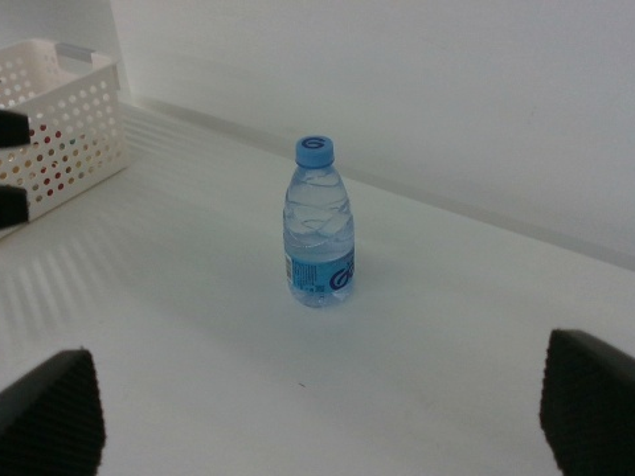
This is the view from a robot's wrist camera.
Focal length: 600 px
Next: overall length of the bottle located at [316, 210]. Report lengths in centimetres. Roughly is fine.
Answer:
Looks like 16 centimetres.
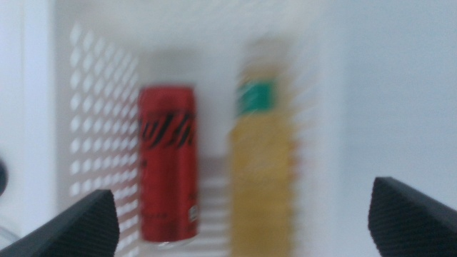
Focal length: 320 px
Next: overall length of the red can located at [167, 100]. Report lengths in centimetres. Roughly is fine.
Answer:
Looks like 13 centimetres.
